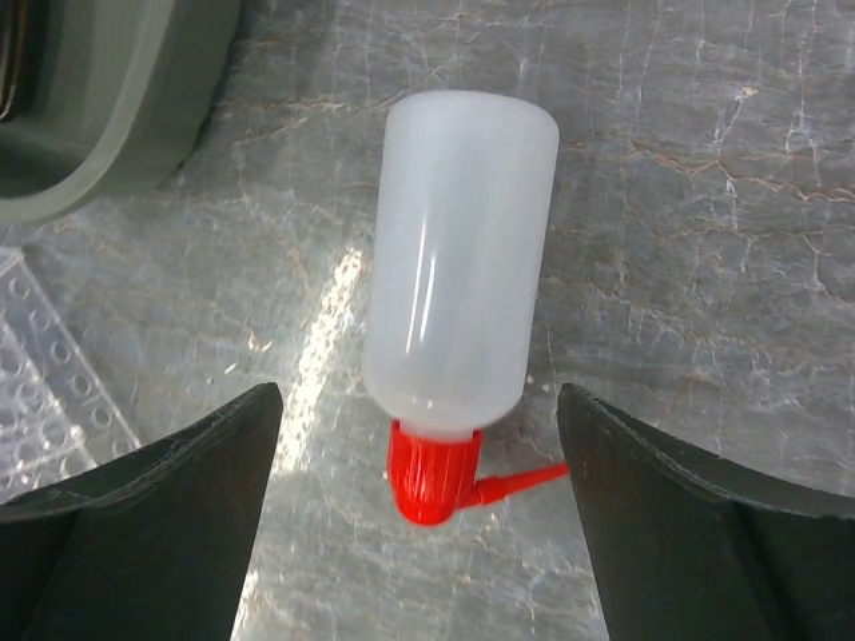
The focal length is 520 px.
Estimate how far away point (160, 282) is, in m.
0.245
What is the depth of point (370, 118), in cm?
21.6
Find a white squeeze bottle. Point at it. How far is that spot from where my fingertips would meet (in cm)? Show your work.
Where the fingertips would meet: at (418, 394), depth ≈ 14.9 cm
White squeeze bottle: at (468, 172), depth ≈ 15.8 cm
Forward = object depth - fingertip depth = 15.8 - 14.9 = 0.9 cm
Right of the fingertips ≈ 1.5 cm
Down from the fingertips ≈ -6.6 cm
Total distance = sqrt(forward^2 + right^2 + down^2) = sqrt(0.9^2 + 1.5^2 + (-6.6)^2) = 6.8 cm
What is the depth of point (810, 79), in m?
0.183
